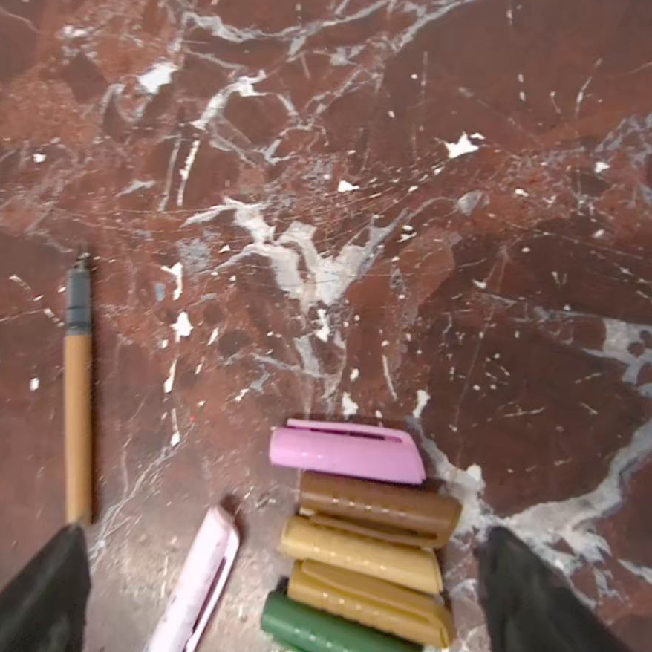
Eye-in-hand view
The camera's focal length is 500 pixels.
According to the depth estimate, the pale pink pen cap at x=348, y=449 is 8 inches from the camera.
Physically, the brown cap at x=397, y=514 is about 2 inches in length.
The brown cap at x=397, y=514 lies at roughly 7 inches from the camera.
